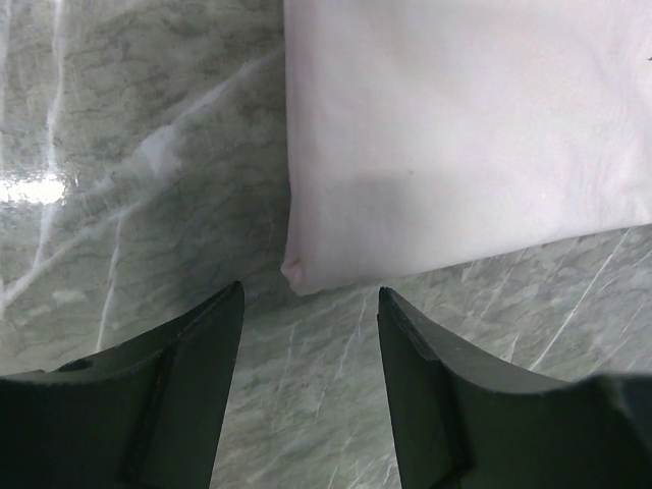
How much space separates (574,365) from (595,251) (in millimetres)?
102

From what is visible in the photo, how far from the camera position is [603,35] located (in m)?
0.146

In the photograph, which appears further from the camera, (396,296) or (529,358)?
(529,358)

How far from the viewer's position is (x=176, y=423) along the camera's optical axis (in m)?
0.086

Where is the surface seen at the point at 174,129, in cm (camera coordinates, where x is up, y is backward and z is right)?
(3.5, -11.9, -4.5)

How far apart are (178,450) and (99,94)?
0.310 ft

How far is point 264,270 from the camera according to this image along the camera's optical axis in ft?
0.502

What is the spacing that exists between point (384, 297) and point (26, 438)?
104 millimetres

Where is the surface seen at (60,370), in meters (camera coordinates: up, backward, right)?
(-0.023, -0.072, -0.048)

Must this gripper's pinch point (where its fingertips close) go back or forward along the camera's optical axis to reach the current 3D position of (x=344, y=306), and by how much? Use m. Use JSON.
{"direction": "forward", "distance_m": 0.027}

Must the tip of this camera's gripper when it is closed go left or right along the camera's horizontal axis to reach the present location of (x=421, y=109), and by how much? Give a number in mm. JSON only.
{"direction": "right", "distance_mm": 37}

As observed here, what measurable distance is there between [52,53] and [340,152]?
8.1 cm

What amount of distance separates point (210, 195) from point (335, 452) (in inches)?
6.57

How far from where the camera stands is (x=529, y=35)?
5.28 inches

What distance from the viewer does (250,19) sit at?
0.114 meters

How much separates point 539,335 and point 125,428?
0.823ft

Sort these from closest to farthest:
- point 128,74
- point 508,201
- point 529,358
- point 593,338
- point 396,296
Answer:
point 128,74 → point 396,296 → point 508,201 → point 529,358 → point 593,338

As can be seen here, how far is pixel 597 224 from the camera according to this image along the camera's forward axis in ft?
0.599

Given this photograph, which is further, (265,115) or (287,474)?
(287,474)

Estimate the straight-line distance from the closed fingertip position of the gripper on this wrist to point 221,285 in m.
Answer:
0.033

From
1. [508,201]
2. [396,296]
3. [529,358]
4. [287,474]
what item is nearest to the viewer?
[396,296]

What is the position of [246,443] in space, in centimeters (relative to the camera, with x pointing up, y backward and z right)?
(-9.5, -19.2, -3.8)

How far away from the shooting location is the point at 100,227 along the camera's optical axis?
0.405 feet

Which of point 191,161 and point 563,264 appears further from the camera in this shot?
point 563,264

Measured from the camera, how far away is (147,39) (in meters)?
0.107

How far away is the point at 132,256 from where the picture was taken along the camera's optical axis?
0.131 metres

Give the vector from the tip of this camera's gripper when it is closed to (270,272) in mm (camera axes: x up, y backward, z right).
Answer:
(8, -5, -15)
